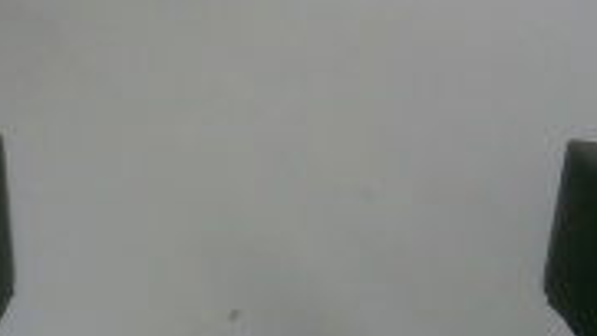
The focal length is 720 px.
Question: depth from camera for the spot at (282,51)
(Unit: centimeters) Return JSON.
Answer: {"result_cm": 26.5}

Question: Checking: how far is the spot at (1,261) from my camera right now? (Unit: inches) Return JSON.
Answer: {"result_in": 3.6}

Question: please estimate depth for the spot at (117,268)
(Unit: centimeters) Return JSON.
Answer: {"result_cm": 20.9}

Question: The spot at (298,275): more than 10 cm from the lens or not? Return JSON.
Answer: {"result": true}

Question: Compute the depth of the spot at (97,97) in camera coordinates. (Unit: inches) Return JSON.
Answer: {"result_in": 10.0}

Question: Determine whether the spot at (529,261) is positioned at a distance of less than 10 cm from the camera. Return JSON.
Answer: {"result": false}

